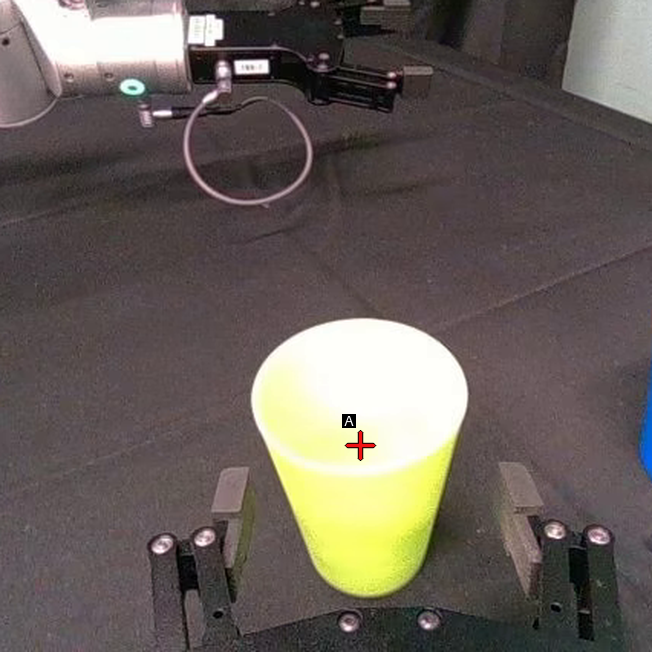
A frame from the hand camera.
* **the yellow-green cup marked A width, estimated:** 56 mm
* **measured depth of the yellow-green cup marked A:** 211 mm
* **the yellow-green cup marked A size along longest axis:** 87 mm
